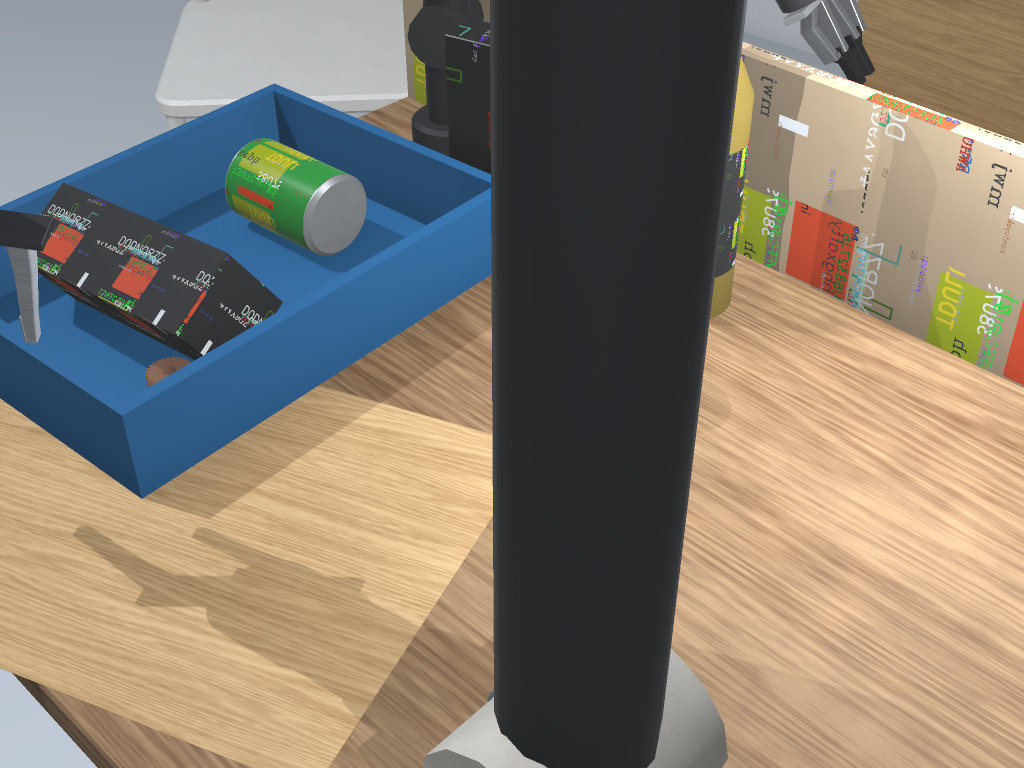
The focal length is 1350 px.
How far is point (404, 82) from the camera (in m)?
2.092
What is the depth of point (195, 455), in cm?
96.2
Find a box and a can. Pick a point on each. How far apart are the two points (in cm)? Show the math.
Box: pixel (149, 275), depth ≈ 99.0 cm
Can: pixel (296, 196), depth ≈ 113.5 cm
Offset in the image plane ≈ 11.5 cm
Depth offset = 113.5 − 99.0 = 14.5 cm
Distance = √(offset in the image plane² + depth offset²) = √(11.5² + 14.5²) = 18.5 cm
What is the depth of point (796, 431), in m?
0.991
